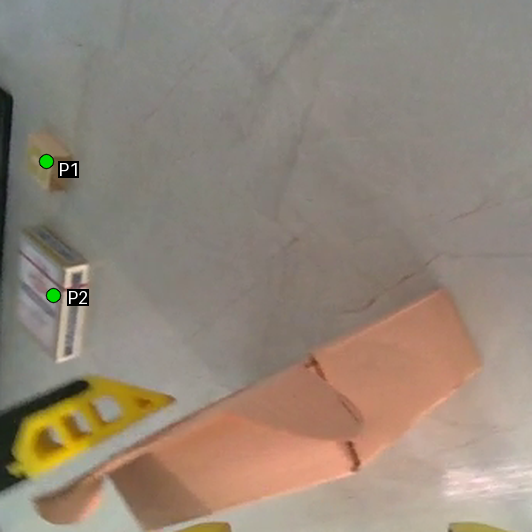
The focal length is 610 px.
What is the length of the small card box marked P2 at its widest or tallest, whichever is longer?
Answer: Around 3.8 inches long.
